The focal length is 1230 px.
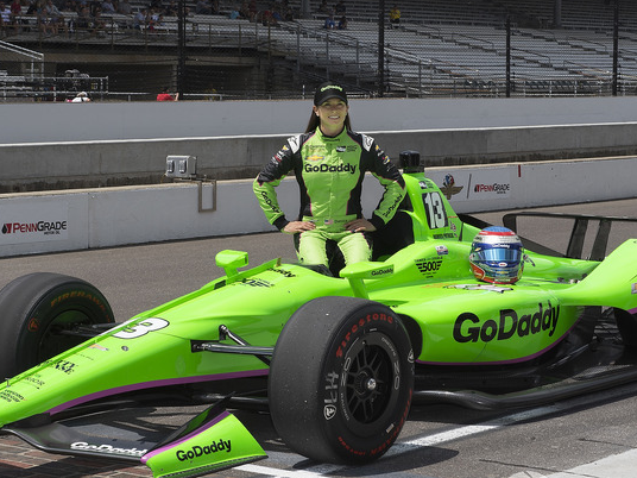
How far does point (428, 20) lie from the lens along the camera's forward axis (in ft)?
132

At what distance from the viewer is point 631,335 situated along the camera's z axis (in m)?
7.84

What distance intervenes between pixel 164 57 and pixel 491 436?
77.6 feet

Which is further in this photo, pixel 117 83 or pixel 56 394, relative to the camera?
pixel 117 83

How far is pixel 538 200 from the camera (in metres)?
20.0

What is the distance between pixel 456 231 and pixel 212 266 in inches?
214

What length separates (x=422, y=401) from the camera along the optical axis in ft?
21.5

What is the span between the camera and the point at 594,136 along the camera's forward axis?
24.2 m

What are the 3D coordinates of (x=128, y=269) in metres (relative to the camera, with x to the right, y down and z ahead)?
(-2.03, 0.32, 13.11)

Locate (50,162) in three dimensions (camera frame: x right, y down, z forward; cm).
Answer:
(-356, -102, 1628)

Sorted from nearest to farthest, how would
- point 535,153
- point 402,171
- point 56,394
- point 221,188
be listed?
1. point 56,394
2. point 402,171
3. point 221,188
4. point 535,153

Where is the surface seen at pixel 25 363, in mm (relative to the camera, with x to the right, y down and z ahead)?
(-1591, 675, 6657)

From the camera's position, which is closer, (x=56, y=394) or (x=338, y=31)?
(x=56, y=394)

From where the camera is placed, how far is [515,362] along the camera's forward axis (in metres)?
7.20

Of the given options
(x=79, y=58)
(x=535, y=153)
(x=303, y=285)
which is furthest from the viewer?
(x=79, y=58)

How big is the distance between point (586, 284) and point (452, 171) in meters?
11.0

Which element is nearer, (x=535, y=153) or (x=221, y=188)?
(x=221, y=188)

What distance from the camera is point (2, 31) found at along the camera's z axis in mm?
26312

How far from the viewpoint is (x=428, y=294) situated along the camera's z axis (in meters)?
7.22

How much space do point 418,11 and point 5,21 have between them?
59.1 feet

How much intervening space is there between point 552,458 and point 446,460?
0.51m

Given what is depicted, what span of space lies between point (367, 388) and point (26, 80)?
17.2m

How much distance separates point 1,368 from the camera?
6.62 m
